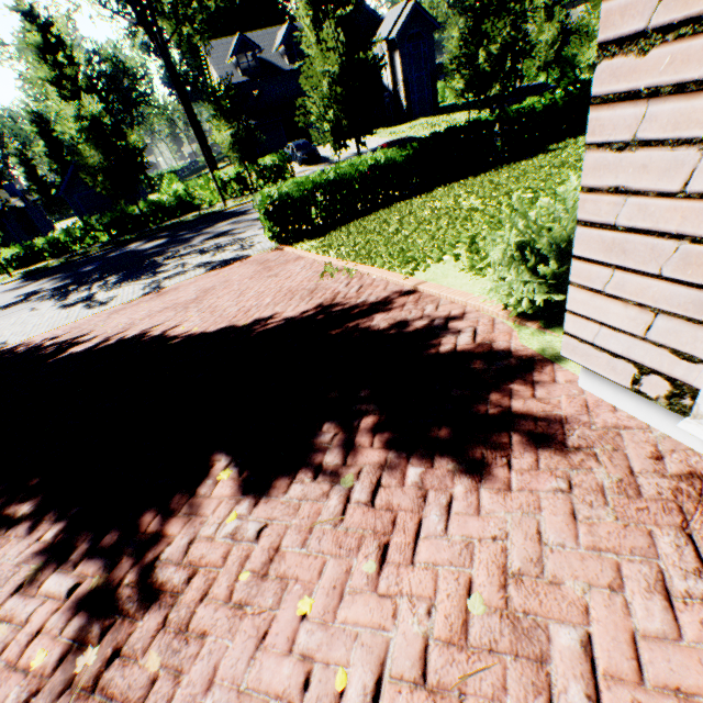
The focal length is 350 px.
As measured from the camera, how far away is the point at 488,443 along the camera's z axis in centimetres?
249

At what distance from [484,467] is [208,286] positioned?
30.8 ft

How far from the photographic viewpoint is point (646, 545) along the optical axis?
175 centimetres

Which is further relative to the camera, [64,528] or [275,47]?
[275,47]

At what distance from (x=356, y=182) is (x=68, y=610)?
501 inches

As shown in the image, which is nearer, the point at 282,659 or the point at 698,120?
the point at 698,120

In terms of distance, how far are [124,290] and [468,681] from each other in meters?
14.3

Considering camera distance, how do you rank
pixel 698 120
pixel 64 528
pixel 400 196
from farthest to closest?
1. pixel 400 196
2. pixel 64 528
3. pixel 698 120

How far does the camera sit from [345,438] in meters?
2.89

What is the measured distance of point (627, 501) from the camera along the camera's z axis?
1939 mm

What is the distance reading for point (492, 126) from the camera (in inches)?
530

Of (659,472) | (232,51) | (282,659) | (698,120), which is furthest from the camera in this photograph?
(232,51)

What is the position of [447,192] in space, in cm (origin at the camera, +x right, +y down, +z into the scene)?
(313, -516, 1144)

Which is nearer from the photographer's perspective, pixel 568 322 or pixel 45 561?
pixel 568 322

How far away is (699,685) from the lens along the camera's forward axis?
1337 mm

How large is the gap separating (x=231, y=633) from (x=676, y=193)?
121 inches

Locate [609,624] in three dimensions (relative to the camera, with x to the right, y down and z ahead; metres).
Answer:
(1.13, 1.20, 1.54)

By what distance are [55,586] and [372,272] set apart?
5351mm

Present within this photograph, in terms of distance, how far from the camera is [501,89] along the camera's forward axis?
14.9 meters

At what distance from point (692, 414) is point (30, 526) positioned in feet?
16.1

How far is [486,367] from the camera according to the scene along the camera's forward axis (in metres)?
3.17

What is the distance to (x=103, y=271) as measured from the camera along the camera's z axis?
1602 centimetres

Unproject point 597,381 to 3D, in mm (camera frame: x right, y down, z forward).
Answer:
(1745, 215, 2498)
